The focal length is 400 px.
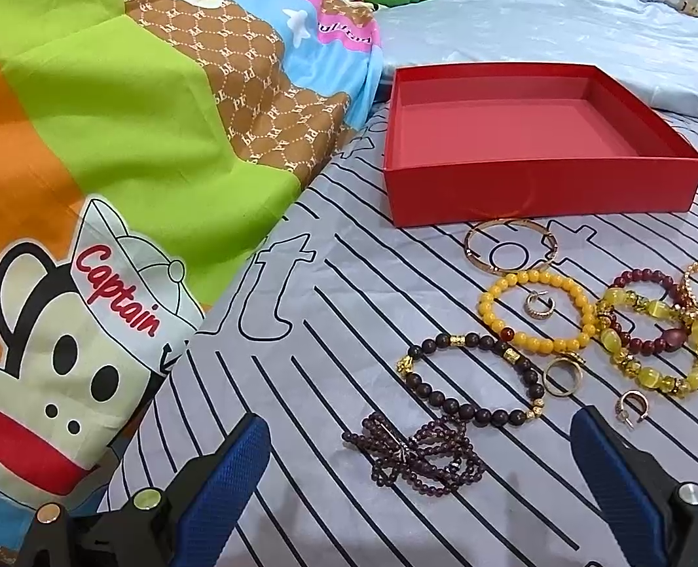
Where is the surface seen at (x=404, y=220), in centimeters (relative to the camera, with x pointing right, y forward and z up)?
(3.8, 27.8, 4.4)

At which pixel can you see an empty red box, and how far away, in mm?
(537, 187), 245 mm

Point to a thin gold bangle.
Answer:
(510, 249)

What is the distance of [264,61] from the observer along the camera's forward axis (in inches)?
14.52

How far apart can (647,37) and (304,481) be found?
33.79 inches

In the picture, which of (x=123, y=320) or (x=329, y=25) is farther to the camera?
(x=329, y=25)

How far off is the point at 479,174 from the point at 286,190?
176 mm

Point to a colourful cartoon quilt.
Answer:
[57,137]

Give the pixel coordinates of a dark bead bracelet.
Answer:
(471, 381)

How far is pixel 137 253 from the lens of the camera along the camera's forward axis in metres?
0.268

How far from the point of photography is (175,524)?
0.220ft

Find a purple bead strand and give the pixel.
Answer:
(418, 455)

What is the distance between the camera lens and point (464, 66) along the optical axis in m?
0.401

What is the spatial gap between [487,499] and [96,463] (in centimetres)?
25.6

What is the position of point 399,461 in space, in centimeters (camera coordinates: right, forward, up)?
(2.1, 16.7, -7.9)

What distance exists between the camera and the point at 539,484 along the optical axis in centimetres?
14.6

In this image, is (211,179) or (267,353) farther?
(211,179)

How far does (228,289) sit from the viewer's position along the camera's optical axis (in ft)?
0.918

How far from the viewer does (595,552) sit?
116mm

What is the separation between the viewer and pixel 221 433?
20.2cm

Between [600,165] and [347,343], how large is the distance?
7.90 inches

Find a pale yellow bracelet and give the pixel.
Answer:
[655, 357]
